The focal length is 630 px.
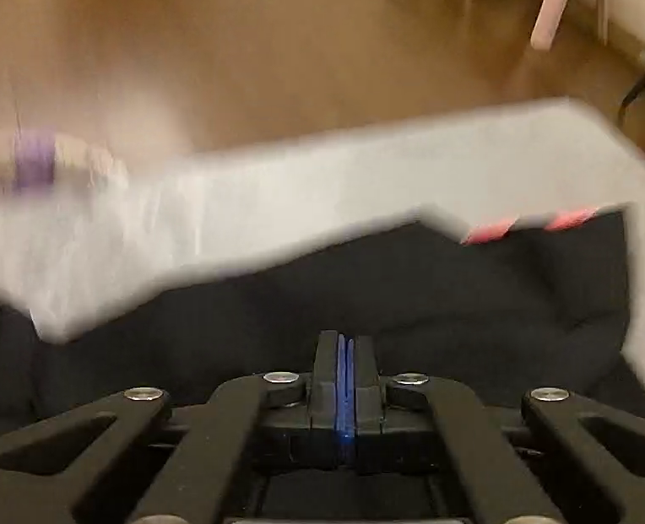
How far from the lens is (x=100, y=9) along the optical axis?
1386mm

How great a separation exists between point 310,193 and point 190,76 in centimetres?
104.4

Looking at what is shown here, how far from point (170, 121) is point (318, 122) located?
0.952ft

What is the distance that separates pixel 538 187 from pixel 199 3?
4.428ft

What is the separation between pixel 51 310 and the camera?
23.3 cm

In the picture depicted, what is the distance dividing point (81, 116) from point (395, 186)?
3.143ft

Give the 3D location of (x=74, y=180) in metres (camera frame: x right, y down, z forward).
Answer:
(-0.221, -0.069, 0.528)

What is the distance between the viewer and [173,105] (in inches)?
46.27

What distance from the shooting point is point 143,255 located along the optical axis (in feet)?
0.860

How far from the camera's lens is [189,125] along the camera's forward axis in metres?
1.143

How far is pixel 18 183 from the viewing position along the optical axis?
1.751 feet

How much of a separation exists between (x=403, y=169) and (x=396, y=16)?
1401 millimetres

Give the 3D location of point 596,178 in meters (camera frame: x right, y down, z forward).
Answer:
(0.167, -0.049, 0.358)

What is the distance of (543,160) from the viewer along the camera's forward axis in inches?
14.23

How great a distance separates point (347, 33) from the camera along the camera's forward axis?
1476 millimetres

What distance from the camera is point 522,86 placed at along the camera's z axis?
4.788ft

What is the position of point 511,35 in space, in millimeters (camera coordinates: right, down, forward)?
(533, -637, 1644)

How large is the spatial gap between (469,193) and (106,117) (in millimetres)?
958
